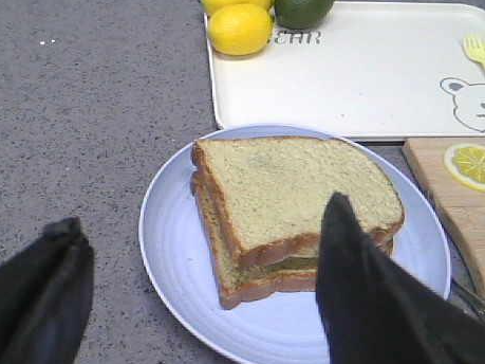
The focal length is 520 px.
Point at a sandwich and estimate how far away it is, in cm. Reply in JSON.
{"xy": [263, 190], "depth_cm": 36.2}
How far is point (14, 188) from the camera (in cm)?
43.2
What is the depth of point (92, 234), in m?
0.403
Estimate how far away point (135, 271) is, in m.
0.381
